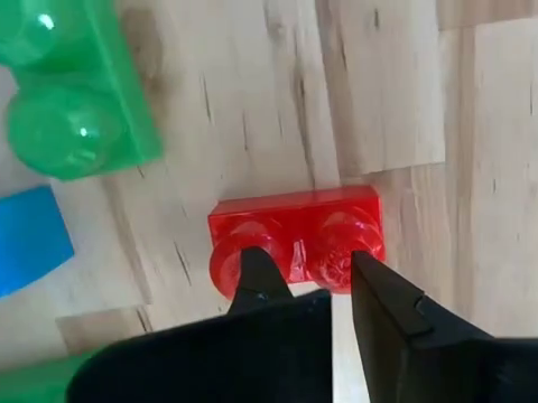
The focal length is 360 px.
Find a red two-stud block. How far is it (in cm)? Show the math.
Pixel: (308, 225)
Edges: (213, 252), (381, 236)
Span in the image = √((381 − 213)² + (252 − 236)²) = 169 px
True span ≈ 5.4 cm
Depth = focal length × true span / span in the image = 360 × 5.4 / 169 = 11.5 cm
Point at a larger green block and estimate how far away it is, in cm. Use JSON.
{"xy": [80, 121], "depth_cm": 10.3}
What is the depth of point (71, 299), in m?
0.143
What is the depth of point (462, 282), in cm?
15.4
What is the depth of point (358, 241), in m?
0.114
